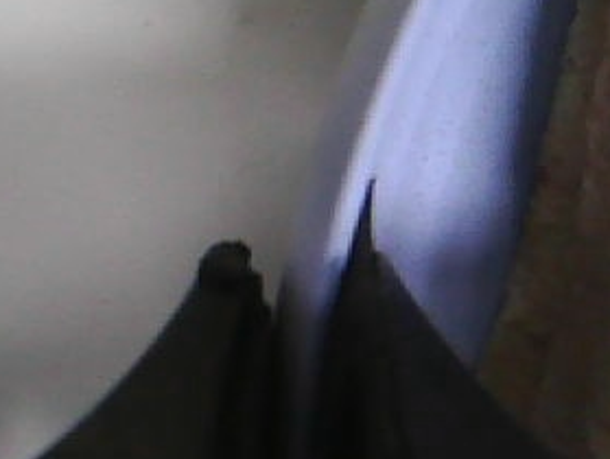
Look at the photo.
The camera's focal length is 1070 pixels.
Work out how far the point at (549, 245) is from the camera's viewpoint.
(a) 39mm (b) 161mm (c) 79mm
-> b
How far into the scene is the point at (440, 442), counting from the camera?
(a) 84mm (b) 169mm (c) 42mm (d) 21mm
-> a
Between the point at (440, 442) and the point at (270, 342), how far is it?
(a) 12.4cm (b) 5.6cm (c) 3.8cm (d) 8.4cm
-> c
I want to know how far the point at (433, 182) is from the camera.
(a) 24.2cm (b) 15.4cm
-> b
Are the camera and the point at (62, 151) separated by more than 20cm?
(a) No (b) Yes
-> a
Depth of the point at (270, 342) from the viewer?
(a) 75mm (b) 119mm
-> b
